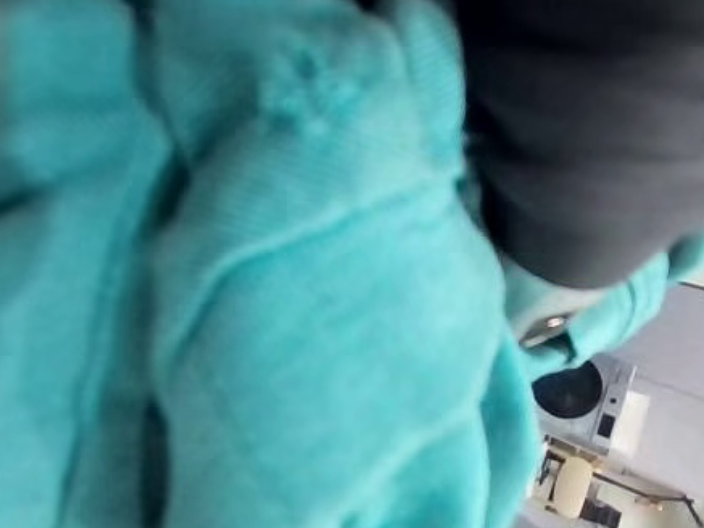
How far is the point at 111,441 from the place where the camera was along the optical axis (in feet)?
0.244

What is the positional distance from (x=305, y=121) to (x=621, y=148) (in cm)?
4.6

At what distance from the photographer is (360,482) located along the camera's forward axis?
0.195ft

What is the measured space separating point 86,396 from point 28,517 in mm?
18

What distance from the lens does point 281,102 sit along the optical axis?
0.055 meters

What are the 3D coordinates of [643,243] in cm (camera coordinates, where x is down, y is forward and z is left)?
(-0.3, 7.9, -5.1)

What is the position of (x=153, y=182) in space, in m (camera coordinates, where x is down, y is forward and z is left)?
(-0.010, 0.059, 0.023)

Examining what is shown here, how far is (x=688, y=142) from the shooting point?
64 mm

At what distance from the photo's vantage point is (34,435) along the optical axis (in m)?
0.070

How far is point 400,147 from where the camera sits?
0.196 ft

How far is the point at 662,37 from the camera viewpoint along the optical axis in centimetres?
5.6

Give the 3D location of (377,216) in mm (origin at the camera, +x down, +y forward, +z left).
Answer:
(-6, 60, -3)

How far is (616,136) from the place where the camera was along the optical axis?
6.5 centimetres

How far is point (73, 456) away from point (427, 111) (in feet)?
0.219

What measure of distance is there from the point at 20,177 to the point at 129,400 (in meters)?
0.036

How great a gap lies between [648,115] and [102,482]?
87 millimetres

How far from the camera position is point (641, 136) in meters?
0.064

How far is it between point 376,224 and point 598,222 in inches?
1.61
